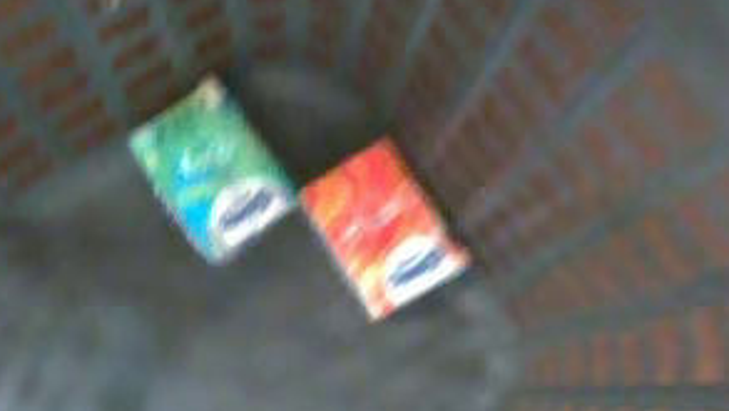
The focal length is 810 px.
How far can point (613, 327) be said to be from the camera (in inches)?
11.95

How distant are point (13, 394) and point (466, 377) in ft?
0.738

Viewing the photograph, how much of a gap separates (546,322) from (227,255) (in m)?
0.158

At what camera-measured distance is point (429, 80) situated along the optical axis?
1.149ft

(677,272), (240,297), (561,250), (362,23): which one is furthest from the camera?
(240,297)

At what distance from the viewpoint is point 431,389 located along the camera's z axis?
39.7 cm

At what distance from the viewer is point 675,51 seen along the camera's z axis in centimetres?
21.7

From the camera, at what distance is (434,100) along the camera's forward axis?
354mm

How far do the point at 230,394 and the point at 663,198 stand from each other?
0.233 meters

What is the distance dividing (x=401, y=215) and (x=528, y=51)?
14.1 cm

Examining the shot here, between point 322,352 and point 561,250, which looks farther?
point 322,352

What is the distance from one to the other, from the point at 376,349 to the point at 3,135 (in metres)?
0.200

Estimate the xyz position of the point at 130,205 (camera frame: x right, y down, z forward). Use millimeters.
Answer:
(-120, 0, 412)

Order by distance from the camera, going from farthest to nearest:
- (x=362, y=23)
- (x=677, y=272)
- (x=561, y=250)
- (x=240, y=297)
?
(x=240, y=297)
(x=362, y=23)
(x=561, y=250)
(x=677, y=272)

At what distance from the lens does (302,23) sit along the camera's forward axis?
0.398m

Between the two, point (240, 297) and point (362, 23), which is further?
point (240, 297)

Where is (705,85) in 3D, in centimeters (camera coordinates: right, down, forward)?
(8.7, -3.0, 21.3)

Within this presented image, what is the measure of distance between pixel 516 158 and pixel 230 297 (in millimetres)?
167

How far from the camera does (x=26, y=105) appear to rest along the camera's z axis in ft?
1.119

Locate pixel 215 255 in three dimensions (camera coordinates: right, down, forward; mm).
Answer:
(-75, 25, 401)

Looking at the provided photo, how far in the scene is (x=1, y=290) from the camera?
1.306ft

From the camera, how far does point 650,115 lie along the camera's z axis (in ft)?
0.775

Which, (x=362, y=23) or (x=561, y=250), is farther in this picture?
(x=362, y=23)
